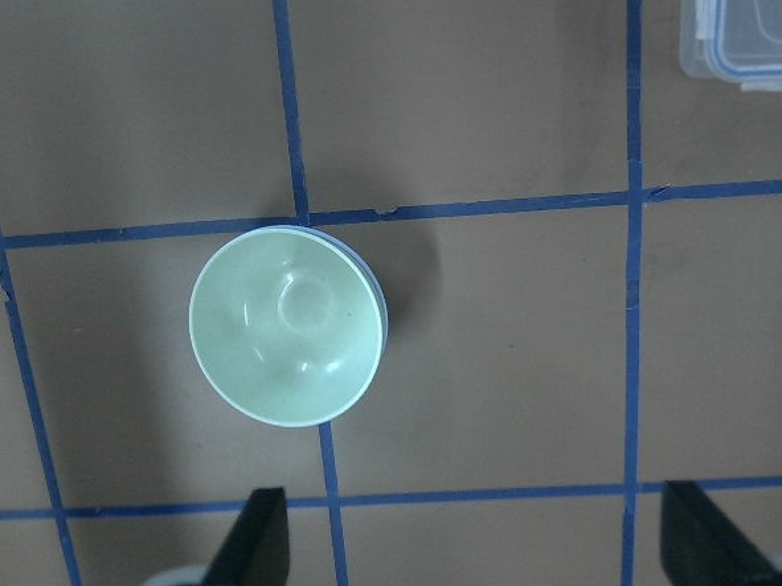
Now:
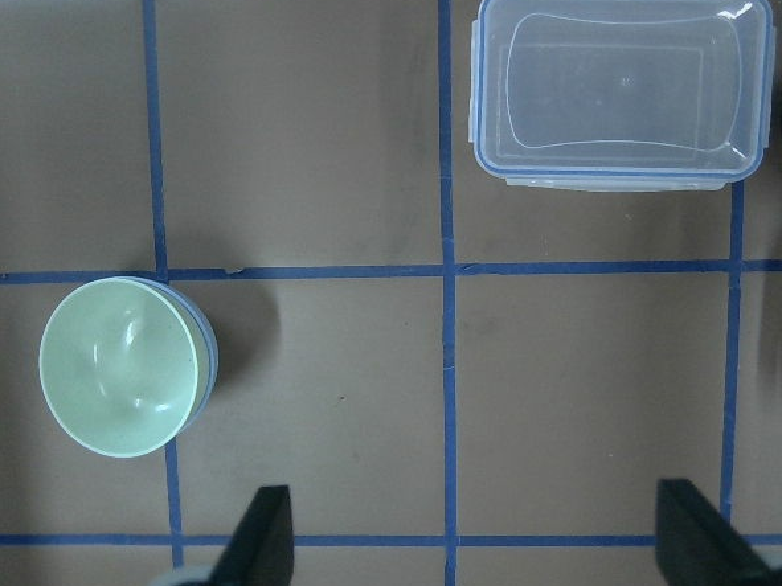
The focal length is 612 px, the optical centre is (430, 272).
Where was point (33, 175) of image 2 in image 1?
[144, 111]
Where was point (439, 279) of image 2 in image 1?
[624, 208]
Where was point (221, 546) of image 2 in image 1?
[383, 506]
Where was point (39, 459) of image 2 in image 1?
[178, 427]
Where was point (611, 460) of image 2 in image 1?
out of view
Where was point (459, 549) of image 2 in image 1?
[640, 496]
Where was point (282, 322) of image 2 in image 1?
[443, 266]
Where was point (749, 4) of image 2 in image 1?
out of view
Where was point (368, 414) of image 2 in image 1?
[541, 362]
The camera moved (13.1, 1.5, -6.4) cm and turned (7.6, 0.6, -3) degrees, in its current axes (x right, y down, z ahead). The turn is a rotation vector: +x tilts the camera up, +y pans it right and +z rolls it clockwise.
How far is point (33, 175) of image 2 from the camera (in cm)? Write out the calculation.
Match in image 1: (144, 111)
Lens distortion: small
With the camera's turn undone = (144, 111) rotated by (-7.6, -0.6, 3) degrees = (151, 180)
Shift in x = 151 - 33 = 118 px
Pixels from centre = 151 - 430 = -279 px
Depth = (focal length * move right - pixels from centre * move ahead) / shift = (612 * 13.1 - (-279) * (-6.4)) / 118 = (8017.2 - 1785.6) / 118 = 6231.6 / 118 = 52.8 cm
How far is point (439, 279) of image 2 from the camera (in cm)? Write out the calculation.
Match in image 1: (624, 208)
Lens distortion: small
With the camera's turn undone = (624, 208) rotated by (-7.6, -0.6, 3) degrees = (617, 299)
Shift in x = 617 - 439 = 178 px
Pixels from centre = 617 - 430 = 187 px
Depth = (focal length * move right - pixels from centre * move ahead) / shift = (612 * 13.1 - 187 * (-6.4)) / 178 = (8017.2 - (-1196.8)) / 178 = 9214 / 178 = 51.8 cm
